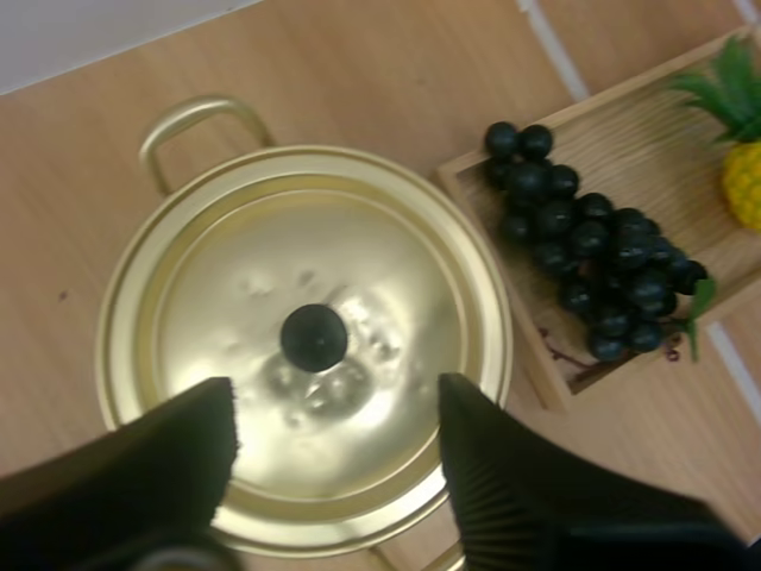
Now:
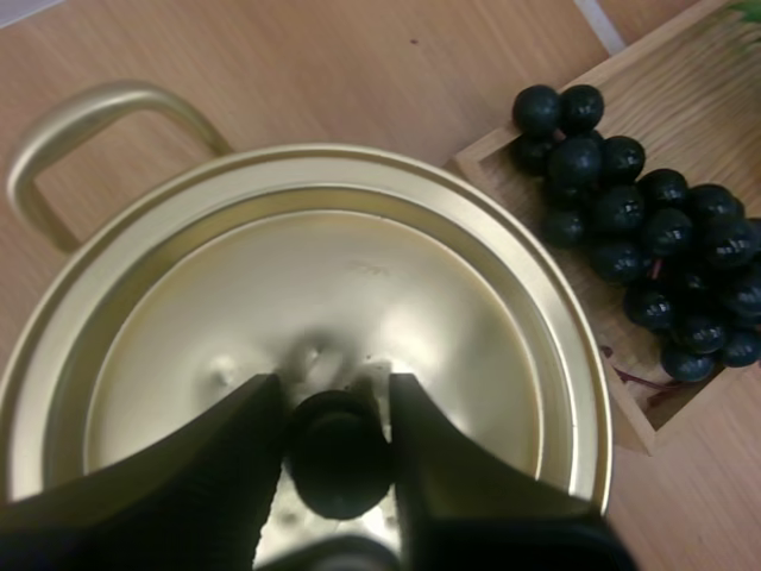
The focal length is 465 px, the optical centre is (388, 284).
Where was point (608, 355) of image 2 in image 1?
[544, 335]
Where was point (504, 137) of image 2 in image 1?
[477, 158]
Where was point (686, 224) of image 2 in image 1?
[603, 234]
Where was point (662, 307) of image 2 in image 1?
[582, 297]
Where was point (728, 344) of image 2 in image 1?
[633, 331]
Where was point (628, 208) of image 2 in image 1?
[558, 217]
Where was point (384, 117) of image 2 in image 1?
[390, 135]
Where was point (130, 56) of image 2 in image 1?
[210, 75]
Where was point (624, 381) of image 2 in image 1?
[556, 358]
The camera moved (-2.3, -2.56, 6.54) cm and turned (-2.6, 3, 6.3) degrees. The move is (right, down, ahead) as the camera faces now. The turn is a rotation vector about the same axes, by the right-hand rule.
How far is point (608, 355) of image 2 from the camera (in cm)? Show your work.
Same point in image 1: (544, 335)
Lens distortion: small
Corrected for the turn = (544, 335) rotated by (2.6, -3, -6.3) degrees = (520, 297)
Parallax in x = 520 - 608 = -88 px
Pixels from centre = 520 - 388 = 132 px
Depth = (focal length · move right - pixels from centre · move ahead) / parallax = (465 · (-2.3) - 132 · 6.54) / (-88) = (-1069.5 - 863.28) / (-88) = -1932.78 / (-88) = 22.0 cm
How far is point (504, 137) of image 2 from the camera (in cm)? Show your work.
Same point in image 1: (477, 158)
Lens distortion: small
Corrected for the turn = (477, 158) rotated by (2.6, -3, -6.3) degrees = (438, 128)
Parallax in x = 438 - 504 = -66 px
Pixels from centre = 438 - 388 = 50 px
Depth = (focal length · move right - pixels from centre · move ahead) / parallax = (465 · (-2.3) - 50 · 6.54) / (-66) = (-1069.5 - 327) / (-66) = -1396.5 / (-66) = 21.2 cm
